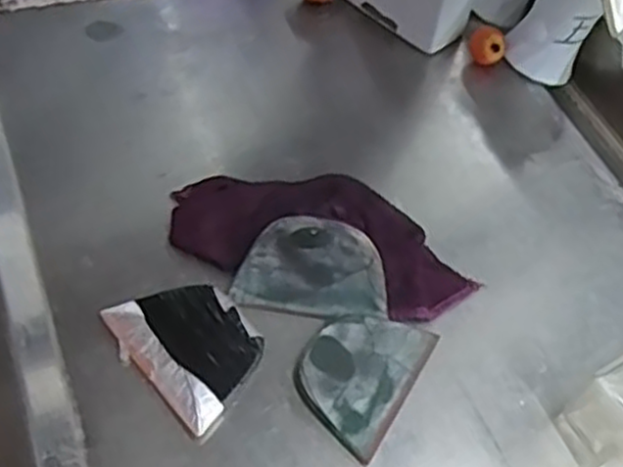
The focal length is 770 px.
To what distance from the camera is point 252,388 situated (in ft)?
1.322

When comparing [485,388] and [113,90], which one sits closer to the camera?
[485,388]

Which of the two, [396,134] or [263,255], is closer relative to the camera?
[263,255]

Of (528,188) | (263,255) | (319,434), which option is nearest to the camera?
(319,434)

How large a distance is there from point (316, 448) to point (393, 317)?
0.087 meters

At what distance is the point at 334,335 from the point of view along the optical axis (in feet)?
1.362

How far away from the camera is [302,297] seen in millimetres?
432

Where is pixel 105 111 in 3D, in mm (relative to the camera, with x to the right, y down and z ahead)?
(-138, -82, 523)

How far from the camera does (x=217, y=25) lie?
1.922ft

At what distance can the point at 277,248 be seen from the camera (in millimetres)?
435

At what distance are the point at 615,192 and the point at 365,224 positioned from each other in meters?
0.194

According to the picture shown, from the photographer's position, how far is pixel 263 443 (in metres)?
0.386

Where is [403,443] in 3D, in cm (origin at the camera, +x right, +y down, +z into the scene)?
(4.7, 10.7, 38.8)

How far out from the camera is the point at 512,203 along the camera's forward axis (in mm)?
505

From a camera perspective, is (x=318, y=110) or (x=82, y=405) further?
(x=318, y=110)

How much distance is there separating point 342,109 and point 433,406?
0.241 metres

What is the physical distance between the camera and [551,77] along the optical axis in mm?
577

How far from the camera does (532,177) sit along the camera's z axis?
0.524 metres

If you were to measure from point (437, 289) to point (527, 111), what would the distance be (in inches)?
7.52

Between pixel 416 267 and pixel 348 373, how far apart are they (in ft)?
0.270

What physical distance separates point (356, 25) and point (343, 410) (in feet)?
1.074

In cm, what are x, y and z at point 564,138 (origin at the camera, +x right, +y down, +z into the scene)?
(18.6, -7.0, 55.3)

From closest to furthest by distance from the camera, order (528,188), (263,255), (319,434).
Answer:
(319,434) < (263,255) < (528,188)
